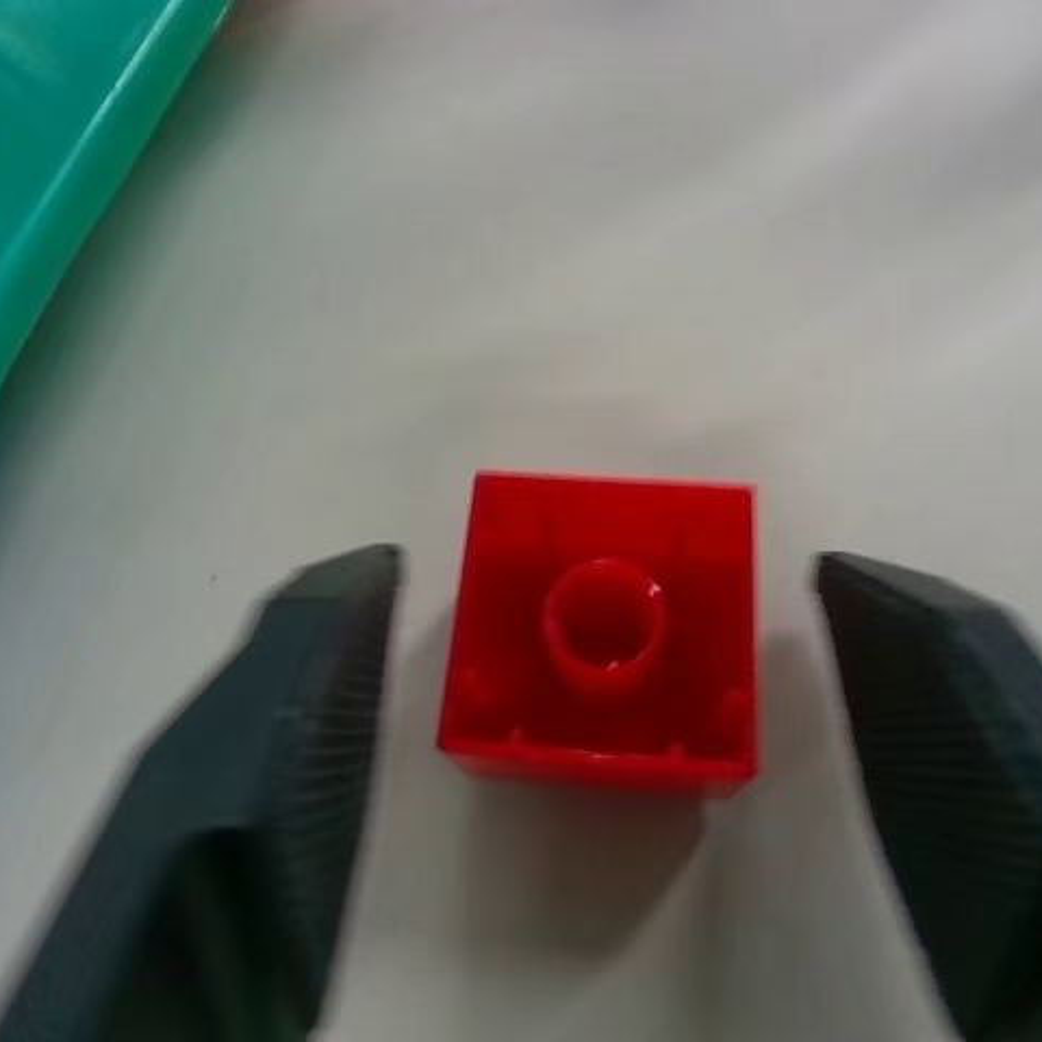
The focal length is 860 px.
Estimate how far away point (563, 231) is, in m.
0.148
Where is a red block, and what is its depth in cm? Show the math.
Pixel: (602, 628)
Edges: (455, 626), (754, 642)
Apparent size = sqrt((754 - 455)^2 + (642 - 626)^2) = 299 px
Actual size ≈ 3.4 cm
Distance = focal length * actual size / apparent size = 860 * 3.4 / 299 = 9.8 cm
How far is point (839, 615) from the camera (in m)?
0.101
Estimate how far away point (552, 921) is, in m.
0.102
